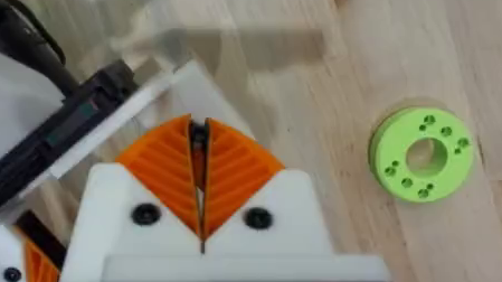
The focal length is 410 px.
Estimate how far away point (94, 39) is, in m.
0.378
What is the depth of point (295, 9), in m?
0.370
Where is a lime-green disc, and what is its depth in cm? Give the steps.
Pixel: (424, 184)
Edges: (369, 154), (472, 154)
Apparent size = 472 - 369 = 103 px
Actual size ≈ 9.0 cm
Distance = focal length × actual size / apparent size = 410 × 9.0 / 103 = 35.8 cm
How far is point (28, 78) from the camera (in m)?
0.180
